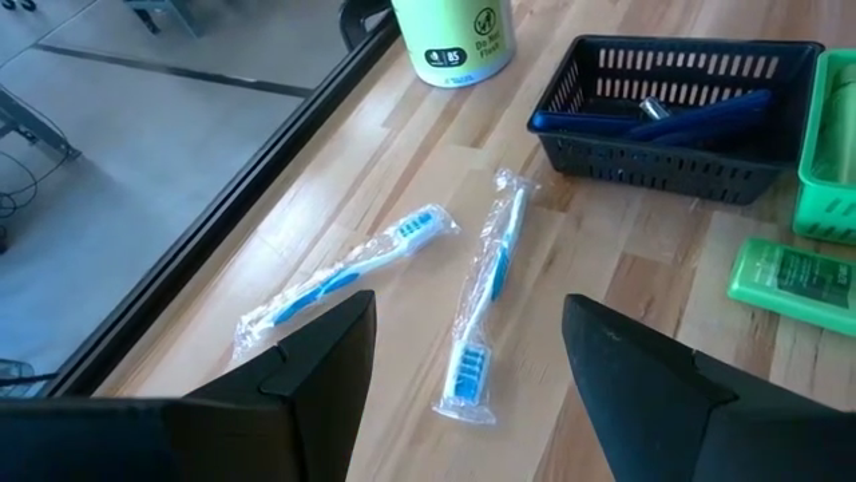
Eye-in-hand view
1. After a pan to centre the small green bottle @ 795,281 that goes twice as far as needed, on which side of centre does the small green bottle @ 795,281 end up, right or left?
left
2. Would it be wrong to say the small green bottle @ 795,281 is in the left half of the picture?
yes
